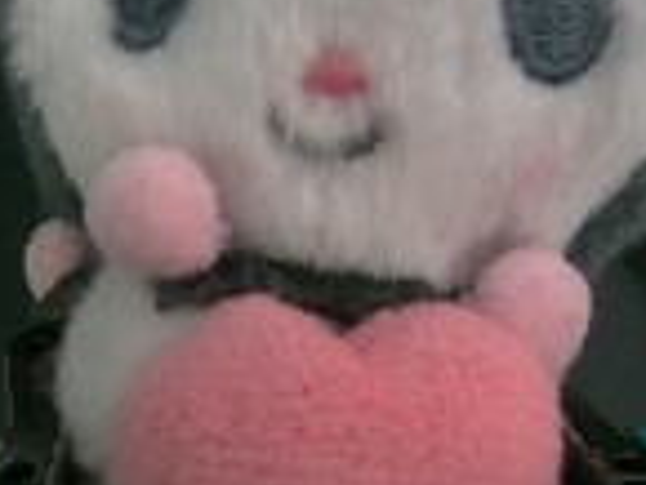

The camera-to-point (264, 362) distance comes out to 6.8 cm.
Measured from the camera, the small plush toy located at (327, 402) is 6.6 cm away.
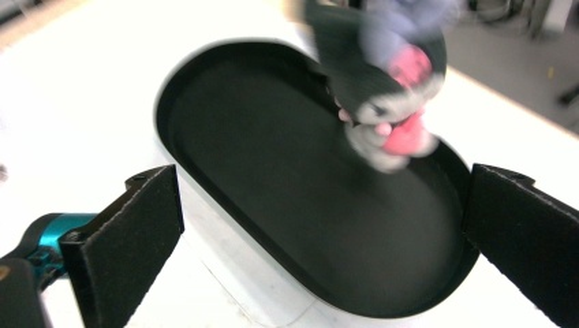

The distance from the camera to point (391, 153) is 18.9 cm.
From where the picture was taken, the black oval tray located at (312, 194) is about 24.8 cm away.
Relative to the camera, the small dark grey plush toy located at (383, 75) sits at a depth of 14.5 cm.
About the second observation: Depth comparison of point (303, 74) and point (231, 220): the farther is point (303, 74).
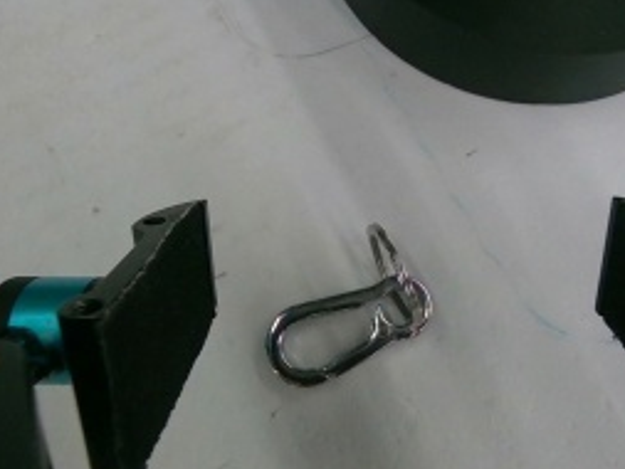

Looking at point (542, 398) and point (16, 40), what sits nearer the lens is point (542, 398).
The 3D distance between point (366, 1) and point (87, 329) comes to 14.6 cm.
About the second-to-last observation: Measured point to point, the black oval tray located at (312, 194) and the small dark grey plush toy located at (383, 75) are 12.7 cm apart.
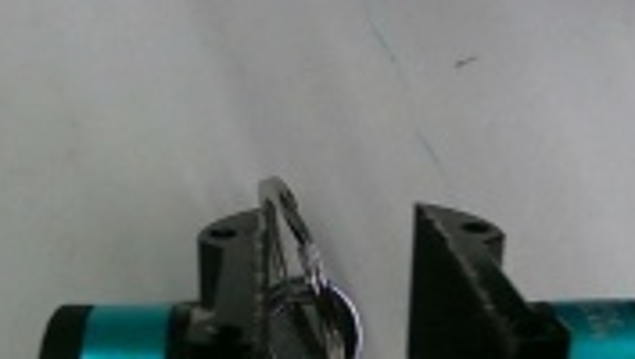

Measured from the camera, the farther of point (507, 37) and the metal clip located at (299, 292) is point (507, 37).
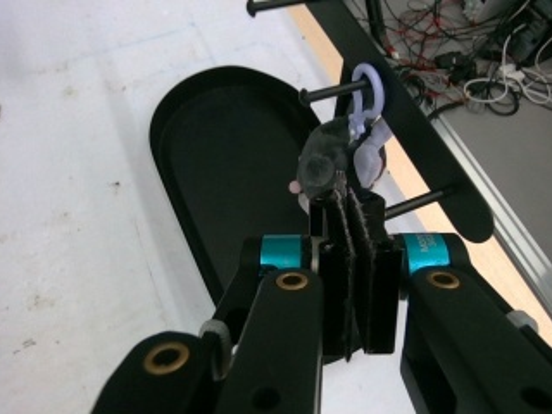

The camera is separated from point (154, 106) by 39.8 cm.
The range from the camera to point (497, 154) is 117.7 cm.
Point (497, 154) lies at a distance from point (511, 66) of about 37.2 cm.
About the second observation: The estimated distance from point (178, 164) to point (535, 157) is 32.4 cm.
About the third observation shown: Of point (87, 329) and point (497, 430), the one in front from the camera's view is point (87, 329).
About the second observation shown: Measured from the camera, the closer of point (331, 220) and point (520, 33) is point (331, 220).
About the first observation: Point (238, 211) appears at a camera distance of 7.4 cm.
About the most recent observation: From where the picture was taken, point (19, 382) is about 29.5 cm away.
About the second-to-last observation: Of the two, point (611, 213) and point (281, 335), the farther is point (611, 213).
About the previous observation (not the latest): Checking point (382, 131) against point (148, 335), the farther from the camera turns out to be point (382, 131).
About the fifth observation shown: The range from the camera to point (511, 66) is 128.3 cm.
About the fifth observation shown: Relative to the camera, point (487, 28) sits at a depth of 138.7 cm.
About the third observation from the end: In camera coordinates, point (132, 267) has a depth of 8.0 cm.
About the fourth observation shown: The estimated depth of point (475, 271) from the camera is 8.2 cm.
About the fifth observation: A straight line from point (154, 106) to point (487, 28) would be 149.2 cm long.
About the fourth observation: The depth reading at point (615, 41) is 14.9 cm.
